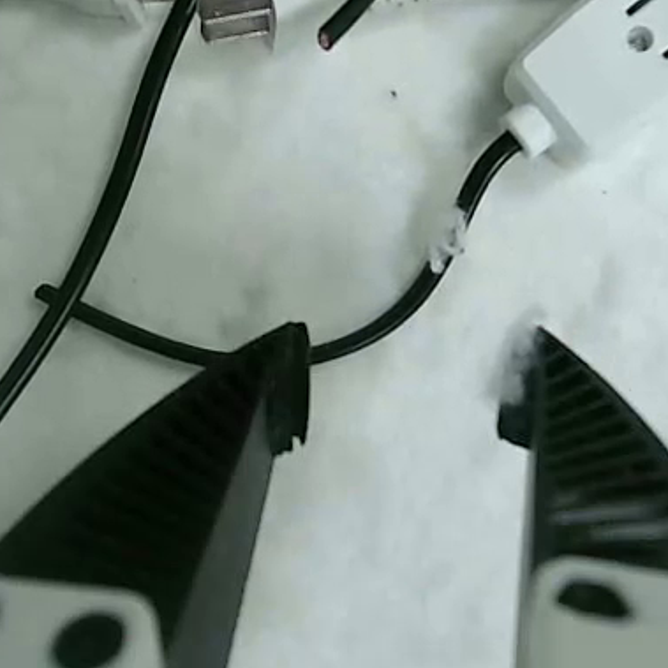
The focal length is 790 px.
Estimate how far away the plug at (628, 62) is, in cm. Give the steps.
Actual span ≈ 2.9 cm
Edges: (584, 0), (661, 107)
Span in the image = √((661 - 584)² + (107 - 0)²) = 132 px
Distance from the camera = focal length · actual span / span in the image = 790 · 2.9 / 132 = 17.4 cm
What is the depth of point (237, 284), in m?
0.18
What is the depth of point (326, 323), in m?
0.18
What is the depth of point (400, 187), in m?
0.18
